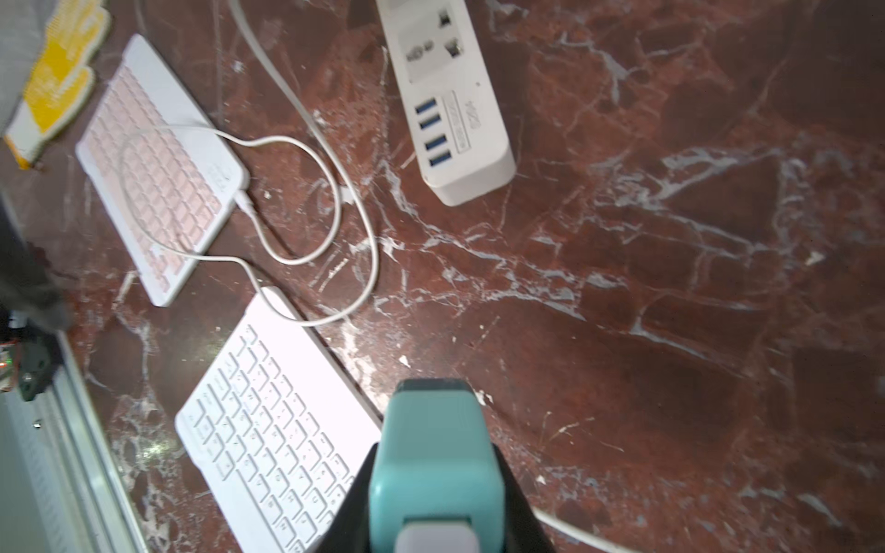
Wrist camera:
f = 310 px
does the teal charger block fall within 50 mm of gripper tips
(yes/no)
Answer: yes
